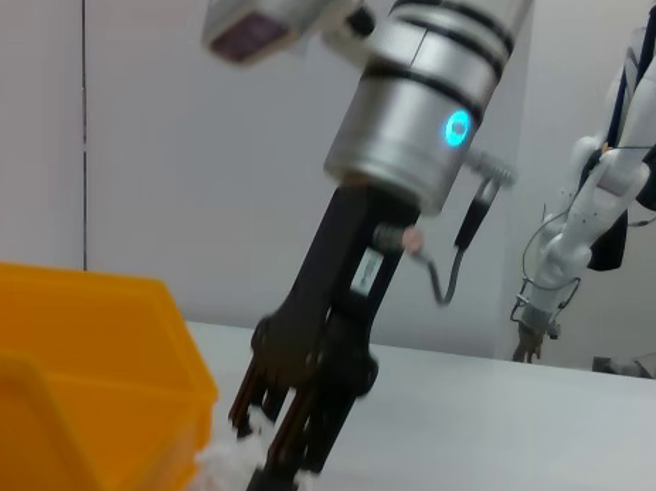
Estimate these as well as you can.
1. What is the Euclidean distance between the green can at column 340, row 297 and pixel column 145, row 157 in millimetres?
I can't tell, because I don't see any green can.
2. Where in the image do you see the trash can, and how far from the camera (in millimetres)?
column 10, row 420, 344 mm
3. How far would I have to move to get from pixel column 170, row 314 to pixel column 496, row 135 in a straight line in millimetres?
Approx. 405 mm.
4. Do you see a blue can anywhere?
No.
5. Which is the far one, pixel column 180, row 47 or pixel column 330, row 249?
Pixel column 180, row 47.
